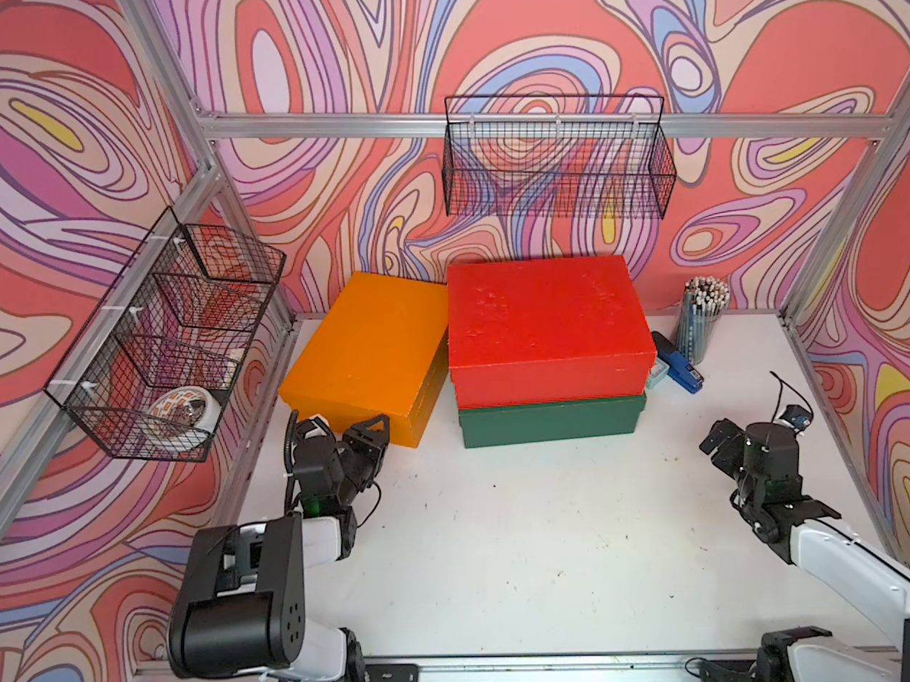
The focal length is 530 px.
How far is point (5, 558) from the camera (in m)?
0.581
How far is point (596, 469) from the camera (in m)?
0.984
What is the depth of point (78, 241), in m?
0.679
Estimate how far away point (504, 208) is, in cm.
106.9
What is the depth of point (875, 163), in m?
0.954
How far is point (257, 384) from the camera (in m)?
1.145
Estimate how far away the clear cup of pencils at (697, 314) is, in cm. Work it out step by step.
True size ≈ 16.8 cm
Edges: (681, 352), (713, 275)
Size in the image = √((713 − 681)² + (352 − 275)²) = 83 px
Depth = focal length × true size / size in the image = 530 × 16.8 / 83 = 107.3 cm
